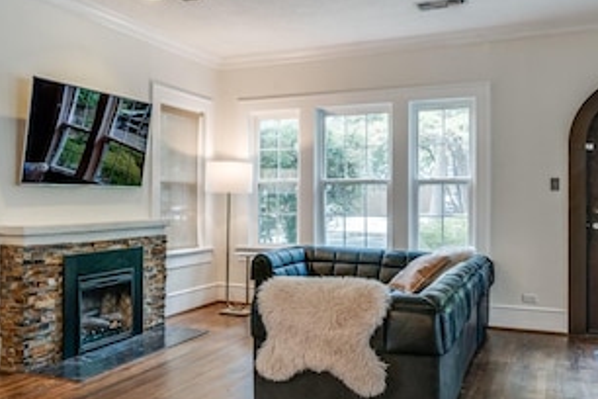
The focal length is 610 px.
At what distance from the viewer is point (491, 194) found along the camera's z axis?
18.5 feet

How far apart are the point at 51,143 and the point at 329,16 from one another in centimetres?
249

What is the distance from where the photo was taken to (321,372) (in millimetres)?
3128

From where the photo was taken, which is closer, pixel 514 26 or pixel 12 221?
pixel 12 221

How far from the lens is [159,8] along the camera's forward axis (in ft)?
16.1

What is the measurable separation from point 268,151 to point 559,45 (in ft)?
9.86

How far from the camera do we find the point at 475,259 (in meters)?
4.74

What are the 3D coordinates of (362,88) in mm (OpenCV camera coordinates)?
(629, -1111, 6130)

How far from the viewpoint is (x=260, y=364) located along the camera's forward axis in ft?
10.7

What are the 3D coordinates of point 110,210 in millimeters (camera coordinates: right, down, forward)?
(-1610, 90, 5116)

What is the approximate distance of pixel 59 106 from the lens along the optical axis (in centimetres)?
433

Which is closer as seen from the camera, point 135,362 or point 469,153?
point 135,362

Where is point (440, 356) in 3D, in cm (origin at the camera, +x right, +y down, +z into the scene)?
(67, 75, 293)

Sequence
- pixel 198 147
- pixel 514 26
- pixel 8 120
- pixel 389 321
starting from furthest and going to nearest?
pixel 198 147, pixel 514 26, pixel 8 120, pixel 389 321

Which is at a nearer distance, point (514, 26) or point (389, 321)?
point (389, 321)

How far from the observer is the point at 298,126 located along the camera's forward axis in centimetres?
647

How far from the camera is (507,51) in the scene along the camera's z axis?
561 centimetres

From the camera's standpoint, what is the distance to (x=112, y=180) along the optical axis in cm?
497

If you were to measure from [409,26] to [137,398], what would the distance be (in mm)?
3850

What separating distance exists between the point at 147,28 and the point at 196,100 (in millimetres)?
1082

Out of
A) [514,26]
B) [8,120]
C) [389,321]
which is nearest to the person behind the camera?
[389,321]

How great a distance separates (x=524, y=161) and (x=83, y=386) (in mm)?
4090

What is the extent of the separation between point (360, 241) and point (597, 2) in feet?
9.69
